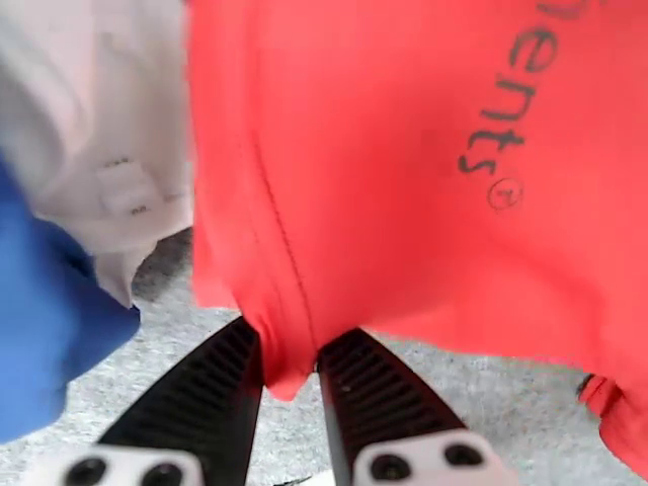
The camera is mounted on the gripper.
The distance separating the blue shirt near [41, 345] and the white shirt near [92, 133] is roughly 5.0 centimeters.
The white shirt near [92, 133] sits 11.0 centimeters from the camera.
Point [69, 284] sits 10.6 centimeters from the camera.
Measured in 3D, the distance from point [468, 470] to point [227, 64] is 9.6 centimeters.
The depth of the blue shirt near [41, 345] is 10.0 centimeters.
